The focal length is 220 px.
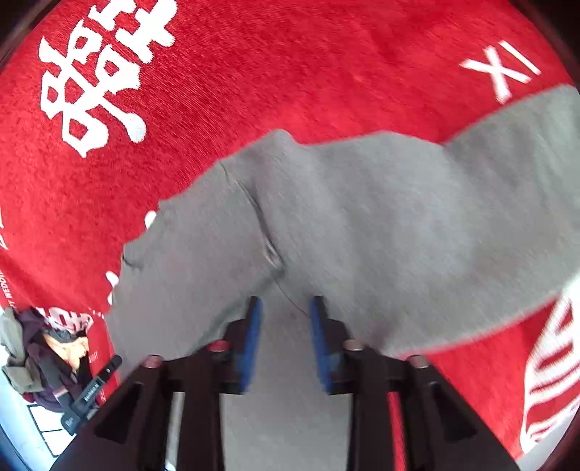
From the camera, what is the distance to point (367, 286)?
0.131m

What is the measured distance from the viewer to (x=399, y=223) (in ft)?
0.412

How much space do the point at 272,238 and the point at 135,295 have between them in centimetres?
26.0

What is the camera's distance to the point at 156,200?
0.258 metres

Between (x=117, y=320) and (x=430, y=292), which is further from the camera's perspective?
(x=117, y=320)

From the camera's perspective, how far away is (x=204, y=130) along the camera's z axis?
20.5cm

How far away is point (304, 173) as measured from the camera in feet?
0.519

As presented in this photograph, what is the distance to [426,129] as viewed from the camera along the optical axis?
0.131 m

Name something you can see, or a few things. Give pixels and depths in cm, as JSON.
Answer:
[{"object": "red cloth", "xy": [272, 72], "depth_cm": 16.4}, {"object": "grey garment", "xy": [362, 217], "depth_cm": 13.7}]

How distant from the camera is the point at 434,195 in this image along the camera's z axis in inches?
4.72

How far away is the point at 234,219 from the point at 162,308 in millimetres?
152

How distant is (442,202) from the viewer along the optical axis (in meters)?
0.117

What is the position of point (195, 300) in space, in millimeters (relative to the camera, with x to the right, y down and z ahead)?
(-87, 53, 201)

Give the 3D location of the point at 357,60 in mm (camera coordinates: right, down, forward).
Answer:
(67, -169, 142)

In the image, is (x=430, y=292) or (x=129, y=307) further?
(x=129, y=307)

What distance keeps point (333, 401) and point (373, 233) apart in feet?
0.393

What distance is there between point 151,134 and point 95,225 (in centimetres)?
18.6

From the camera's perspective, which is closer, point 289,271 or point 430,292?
point 430,292
